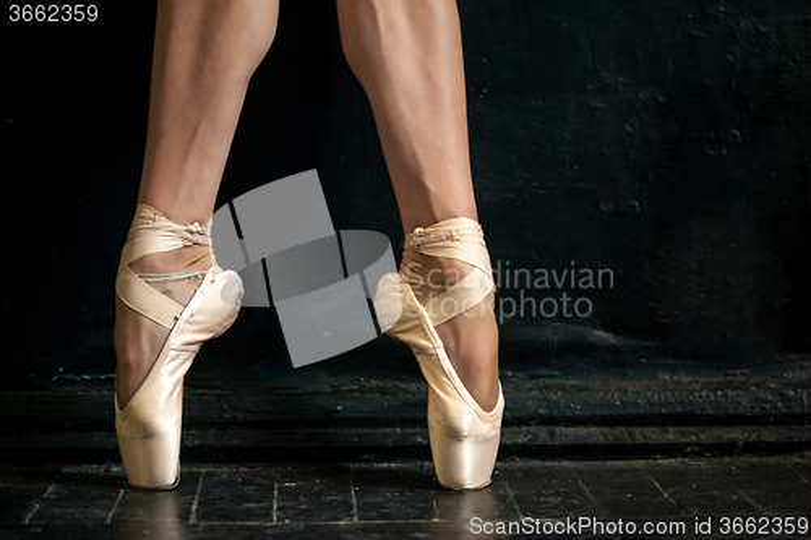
**For this image, determine the depth of the pointe shoe at (177,351). Reply in plain English.**
The range from the camera to the pointe shoe at (177,351) is 1014 millimeters.

**Tell me the distance between the point at (70,281) and the pointe shoe at (177,351). Reply in plain English.**
Going straight from the point at (70,281) to the pointe shoe at (177,351) covers 215 millimeters.

**Depth estimate for the point at (276,458), please. Reply in plain English.**
The point at (276,458) appears at a camera distance of 1135 millimeters.

**What distance is there between the point at (708,28) and the point at (245,192)? Reply in plain English.**
The point at (245,192) lies at a distance from the point at (708,28) of about 500 millimeters.

**For this image, determine the depth of the point at (245,192). Reply in plain English.**
Measured from the camera, the point at (245,192) is 1171 millimeters away.

**How far is the point at (70,281) from me, looking through this camera? Reply in plain English.**
Relative to the camera, the point at (70,281) sits at a depth of 1167 millimeters.

**Distance of the point at (708,28) from the lens? Reply in plain English.**
From where the picture was taken, the point at (708,28) is about 1173 millimeters away.

